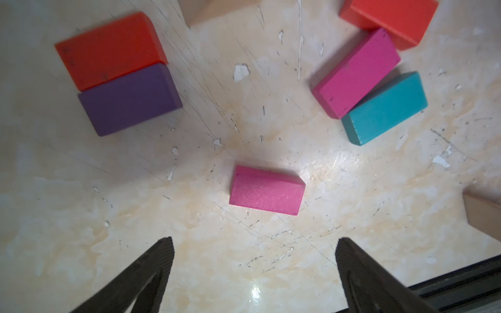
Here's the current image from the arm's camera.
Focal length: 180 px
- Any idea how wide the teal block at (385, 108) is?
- The teal block at (385, 108): about 1.3 inches.
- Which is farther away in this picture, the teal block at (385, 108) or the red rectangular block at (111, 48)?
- The more distant is the teal block.
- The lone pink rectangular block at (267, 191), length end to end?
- 2.4 inches.
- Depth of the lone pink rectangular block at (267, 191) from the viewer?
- Around 5.7 inches.
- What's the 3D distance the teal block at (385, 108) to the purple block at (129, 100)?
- It's about 7.5 inches.
